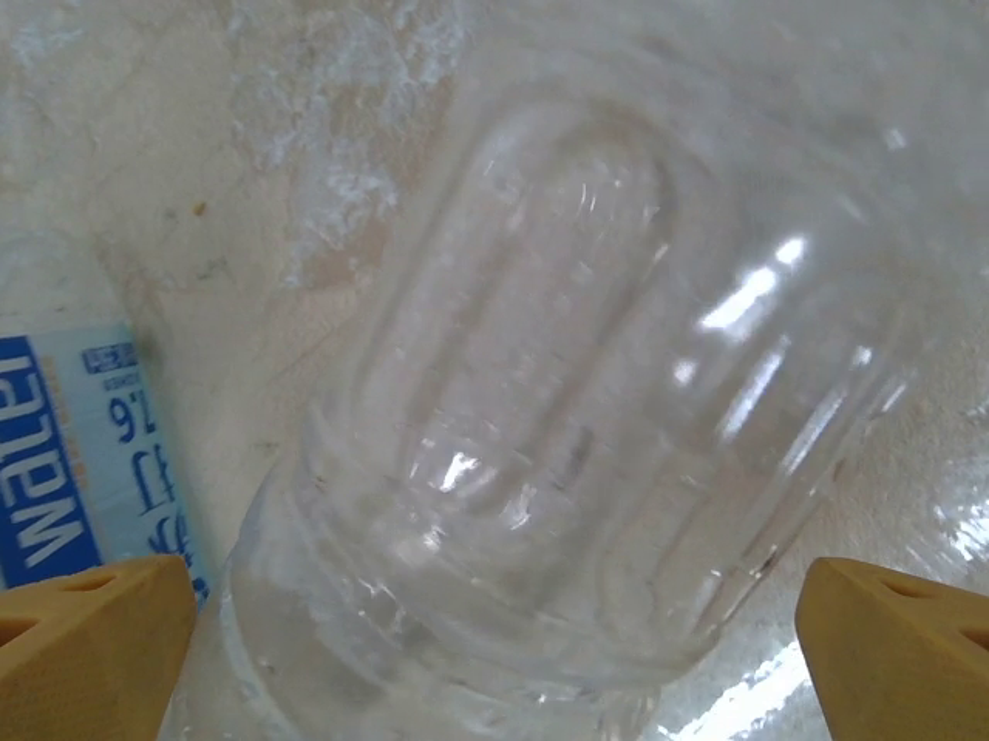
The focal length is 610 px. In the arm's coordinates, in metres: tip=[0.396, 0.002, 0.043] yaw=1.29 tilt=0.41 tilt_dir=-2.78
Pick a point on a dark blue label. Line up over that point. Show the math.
Dark blue label: at (47, 533)
Where the gripper would land: (527, 526)
Error right in the picture ≈ -0.076 m
Error up in the picture ≈ 0.004 m
Picture right, in the arm's axes = (cos(yaw), sin(yaw)) = (cos(1.29), sin(1.29)) = (0.277, 0.961)
Picture up, in the arm's axes = (-sin(yaw), cos(yaw)) = (-0.961, 0.277)
Move = error right × picture right + error up × picture up = -0.076 × (0.277, 0.961) + 0.004 × (-0.961, 0.277) = (-0.025, -0.072) m
Goal = tip + move = (0.396, 0.002) + (-0.025, -0.072) = (0.371, -0.070) m
Length of the move = √((-0.025)² + (-0.072)²) = 0.076 m
Lined up before the move (within 0.02 m)? 0.076 ≥ 0.02, so no
